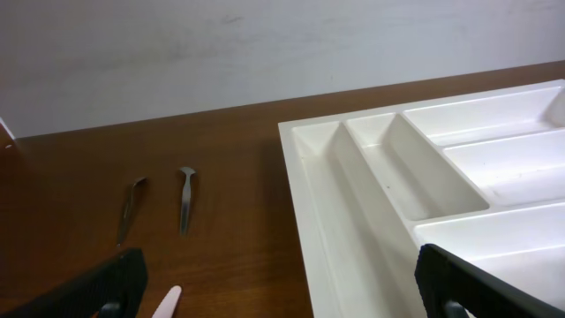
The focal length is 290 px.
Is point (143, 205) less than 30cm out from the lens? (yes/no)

no

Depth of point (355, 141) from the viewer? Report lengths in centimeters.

35.7cm

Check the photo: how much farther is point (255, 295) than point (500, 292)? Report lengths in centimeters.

19.7cm

